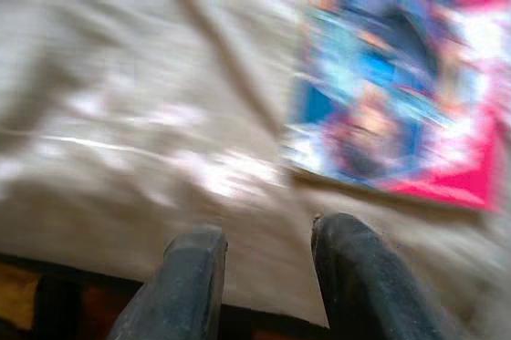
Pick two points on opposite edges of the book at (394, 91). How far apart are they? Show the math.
Physical size ≈ 14.8 cm
Edge pixels: (294, 77), (507, 107)
Apparent size = √((507 - 294)² + (107 - 77)²) = 215 px
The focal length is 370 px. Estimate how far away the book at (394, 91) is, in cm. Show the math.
Distance = focal length × physical size / apparent size = 370 × 14.8 / 215 = 25.5 cm
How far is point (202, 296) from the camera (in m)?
0.063
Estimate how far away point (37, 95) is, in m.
0.246
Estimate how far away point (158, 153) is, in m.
0.247
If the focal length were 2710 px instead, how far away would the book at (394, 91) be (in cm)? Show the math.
Distance = focal length × physical size / apparent size = 2710 × 14.8 / 215 = 186.5 cm
